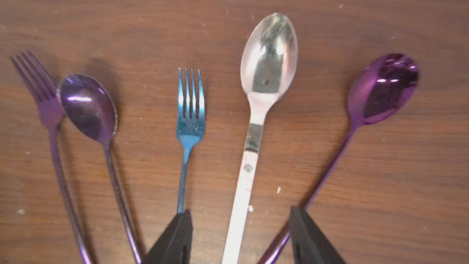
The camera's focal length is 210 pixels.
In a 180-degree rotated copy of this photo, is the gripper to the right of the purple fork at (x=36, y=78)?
no
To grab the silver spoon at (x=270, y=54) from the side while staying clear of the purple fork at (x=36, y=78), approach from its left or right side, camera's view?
right
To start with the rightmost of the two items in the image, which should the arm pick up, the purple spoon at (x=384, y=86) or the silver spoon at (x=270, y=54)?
the purple spoon
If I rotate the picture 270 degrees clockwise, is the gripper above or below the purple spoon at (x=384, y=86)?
below
